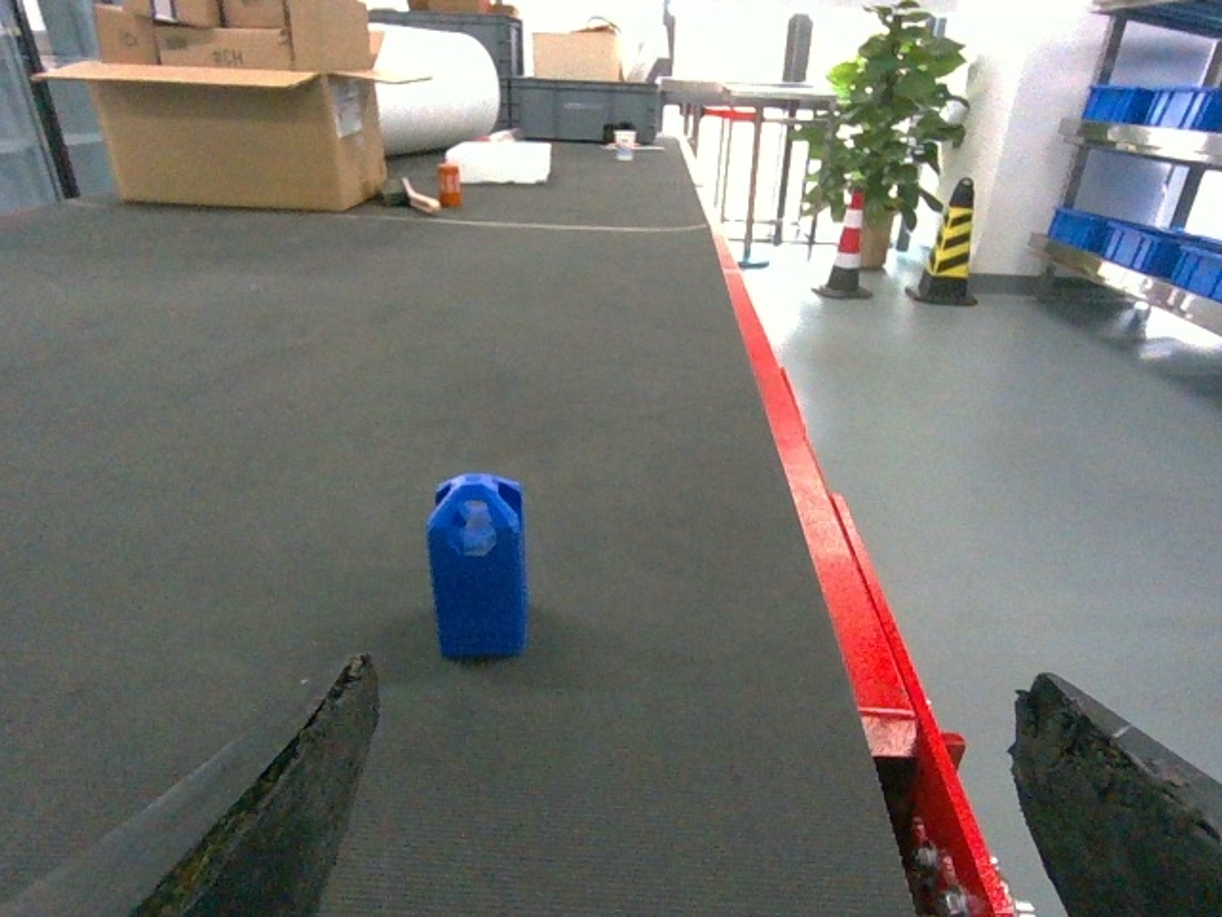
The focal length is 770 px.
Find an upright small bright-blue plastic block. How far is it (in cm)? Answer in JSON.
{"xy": [480, 566], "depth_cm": 37.2}
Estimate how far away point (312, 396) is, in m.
0.717
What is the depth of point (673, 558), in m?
0.490
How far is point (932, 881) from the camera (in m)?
0.343
